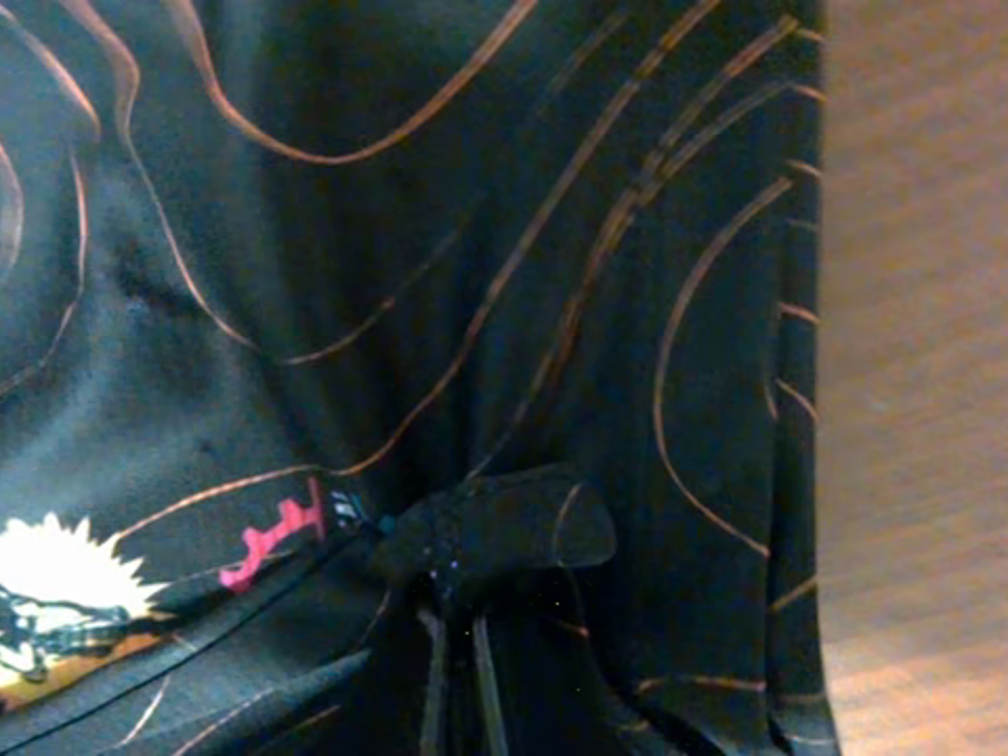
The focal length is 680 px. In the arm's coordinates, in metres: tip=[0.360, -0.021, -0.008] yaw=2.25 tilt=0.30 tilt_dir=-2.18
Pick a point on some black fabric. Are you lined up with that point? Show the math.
Black fabric: pixel (263, 269)
Where the gripper would land: (457, 608)
Error right in the image ≈ -0.026 m
Error up in the image ≈ 0.048 m
Image right, in the arm's axes = (cos(yaw), sin(yaw)) = (cos(2.25), sin(2.25)) = (-0.628, 0.778)
Image up, in the arm's axes = (-sin(yaw), cos(yaw)) = (-0.778, -0.628)
Move = error right * image right + error up * image up = -0.026 * (-0.628, 0.778) + 0.048 * (-0.778, -0.628) = (-0.021, -0.050) m
New position = tip + move = (0.360, -0.021) + (-0.021, -0.050) = (0.339, -0.071) m
Distance to move = sqrt((-0.021)^2 + (-0.050)^2) = 0.054 m
Lined up (within 0.02 m)? 0.054 >= 0.02, so no
